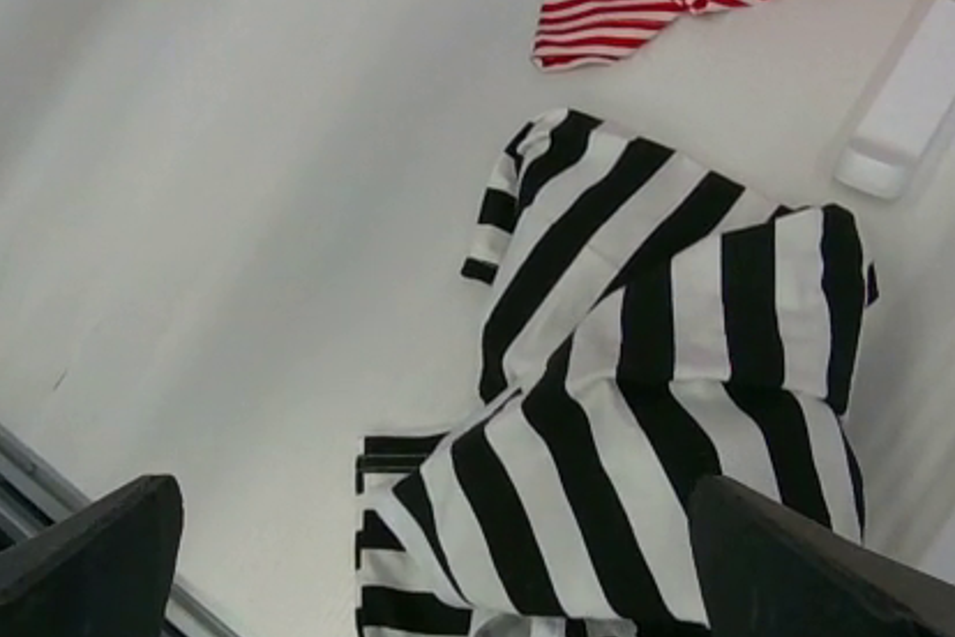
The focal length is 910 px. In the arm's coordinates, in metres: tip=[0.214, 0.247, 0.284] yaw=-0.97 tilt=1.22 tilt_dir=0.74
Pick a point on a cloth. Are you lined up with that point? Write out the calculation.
Cloth: at (677, 315)
Where the gripper would land if lowered vertically: (617, 591)
Gap right in the image ≈ 0.027 m
Gap up in the image ≈ 0.101 m
Image right, in the arm's axes = (cos(yaw), sin(yaw)) = (cos(-0.97), sin(-0.97)) = (0.565, -0.825)
Image up, in the arm's axes = (-sin(yaw), cos(yaw)) = (0.825, 0.565)
Move = gap right × image right + gap up × image up = 0.027 × (0.565, -0.825) + 0.101 × (0.825, 0.565) = (0.099, 0.035) m
Target = tip + move = (0.214, 0.247) + (0.099, 0.035) = (0.313, 0.282) m
Length of the move = √(0.099² + 0.035²) = 0.105 m
Lined up (within 0.02 m)? 0.105 ≥ 0.02, so no
